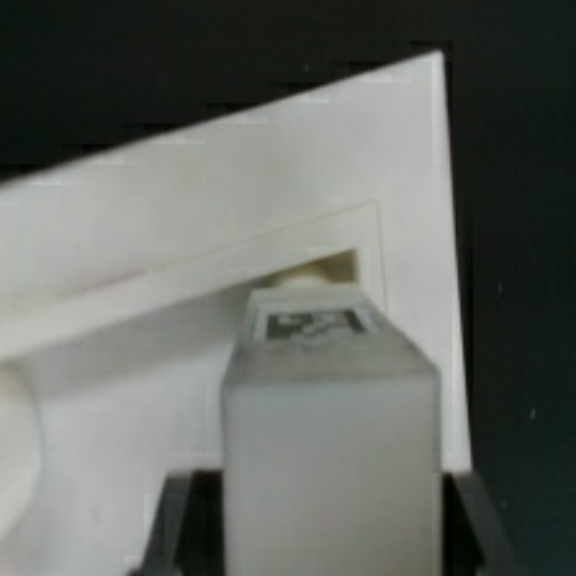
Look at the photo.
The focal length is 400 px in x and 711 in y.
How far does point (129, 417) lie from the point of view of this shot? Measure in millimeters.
Approximately 153 mm.
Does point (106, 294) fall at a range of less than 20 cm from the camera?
yes
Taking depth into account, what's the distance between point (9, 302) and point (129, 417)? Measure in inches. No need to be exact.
That's roughly 2 in.
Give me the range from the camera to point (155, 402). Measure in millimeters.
152 mm or so.
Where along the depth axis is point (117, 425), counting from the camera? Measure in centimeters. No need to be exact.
15 cm.
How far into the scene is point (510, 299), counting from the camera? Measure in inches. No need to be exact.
Close to 6 in.
